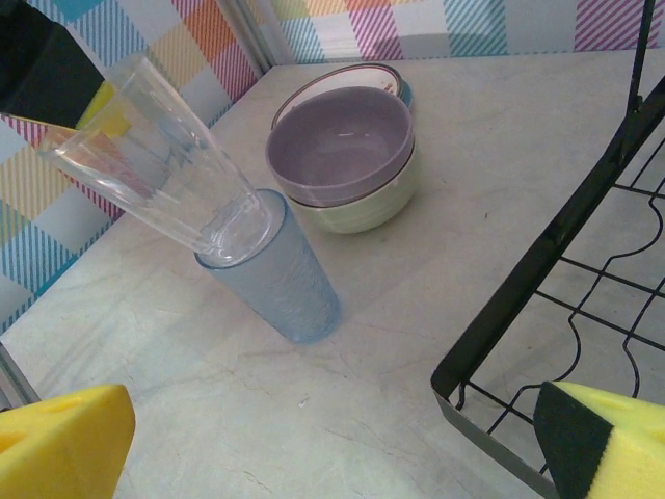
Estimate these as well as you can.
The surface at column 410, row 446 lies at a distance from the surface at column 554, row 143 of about 14 in.
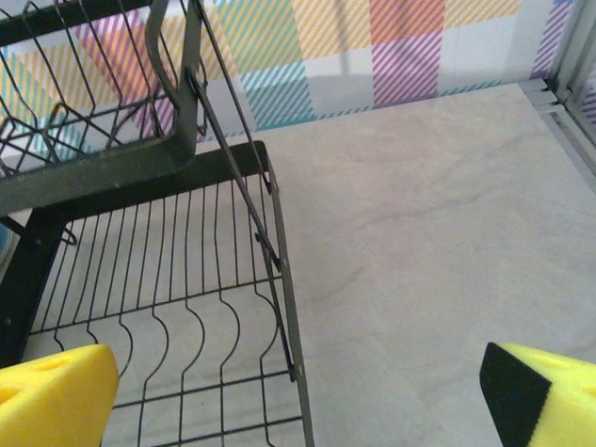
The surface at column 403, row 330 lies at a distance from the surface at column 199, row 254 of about 9 in.
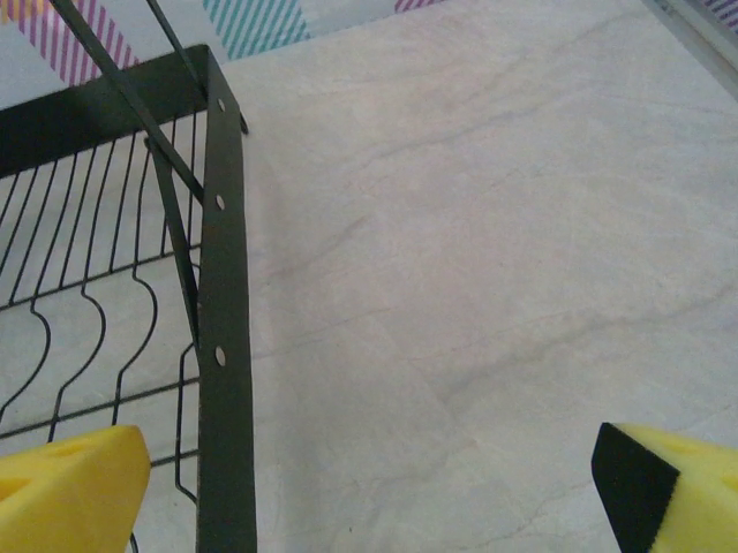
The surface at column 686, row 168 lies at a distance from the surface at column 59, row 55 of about 22 in.
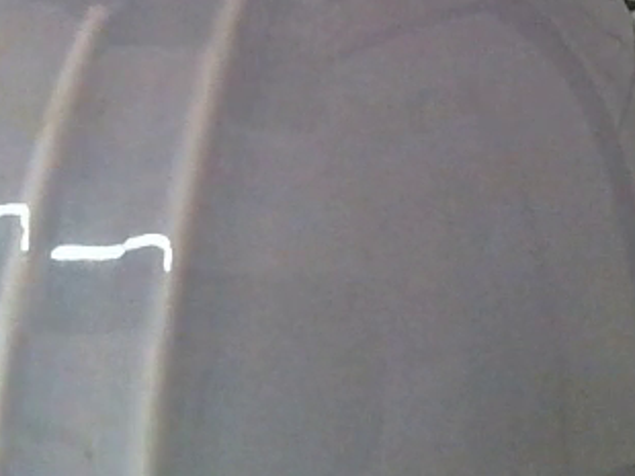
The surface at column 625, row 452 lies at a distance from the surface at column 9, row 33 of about 2 in.
